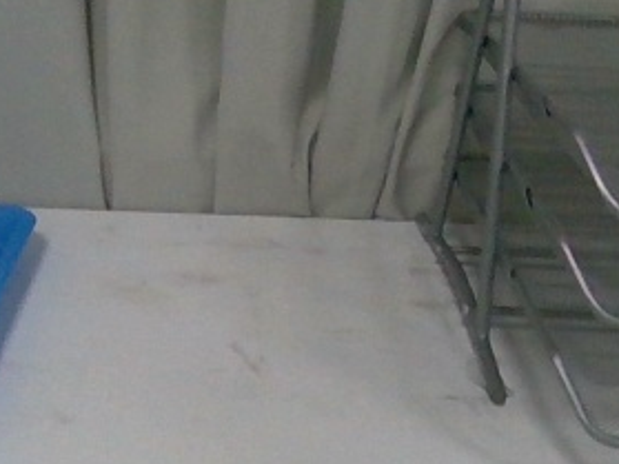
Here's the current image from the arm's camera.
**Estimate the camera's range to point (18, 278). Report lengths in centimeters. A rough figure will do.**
67 centimeters

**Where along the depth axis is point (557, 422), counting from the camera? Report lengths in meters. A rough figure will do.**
0.56 meters

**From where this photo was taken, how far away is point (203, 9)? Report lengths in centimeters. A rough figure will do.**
71 centimeters

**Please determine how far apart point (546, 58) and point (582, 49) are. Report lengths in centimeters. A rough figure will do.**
3 centimeters

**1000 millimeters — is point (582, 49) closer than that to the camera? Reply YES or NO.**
YES

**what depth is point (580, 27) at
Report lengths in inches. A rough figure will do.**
27 inches

